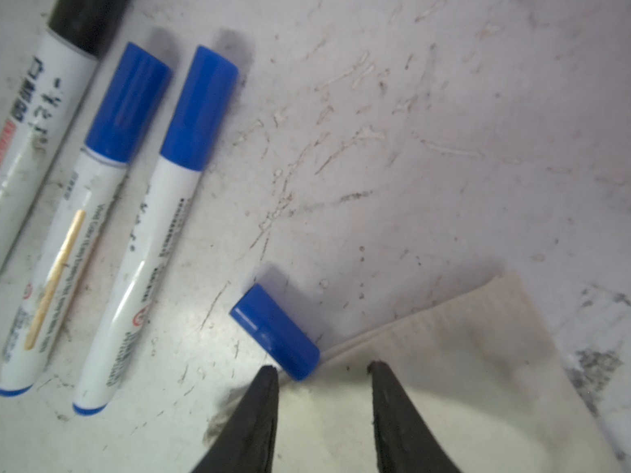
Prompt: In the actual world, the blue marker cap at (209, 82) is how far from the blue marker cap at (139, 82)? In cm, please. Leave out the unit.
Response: 2.4

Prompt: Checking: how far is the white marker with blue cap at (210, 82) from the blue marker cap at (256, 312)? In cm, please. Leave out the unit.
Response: 7.1

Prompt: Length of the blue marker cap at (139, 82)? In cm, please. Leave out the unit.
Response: 3.4

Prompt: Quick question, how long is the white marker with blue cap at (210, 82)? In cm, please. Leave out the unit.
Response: 13.4

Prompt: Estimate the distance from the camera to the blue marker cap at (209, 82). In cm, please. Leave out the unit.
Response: 8.3

